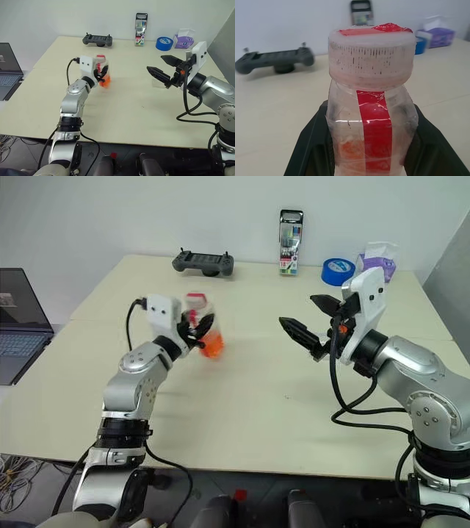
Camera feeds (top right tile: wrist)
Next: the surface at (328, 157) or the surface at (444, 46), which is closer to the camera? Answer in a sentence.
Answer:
The surface at (328, 157) and the surface at (444, 46) differ in depth, and the closer of them is the surface at (328, 157).
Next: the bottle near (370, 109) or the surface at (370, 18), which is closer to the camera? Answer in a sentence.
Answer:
The bottle near (370, 109) and the surface at (370, 18) differ in depth, and the closer of them is the bottle near (370, 109).
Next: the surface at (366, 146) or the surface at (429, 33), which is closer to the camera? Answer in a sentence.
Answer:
The surface at (366, 146) and the surface at (429, 33) differ in depth, and the closer of them is the surface at (366, 146).
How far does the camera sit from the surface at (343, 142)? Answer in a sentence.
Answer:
By my estimate, the surface at (343, 142) is 6.2 cm from the camera.
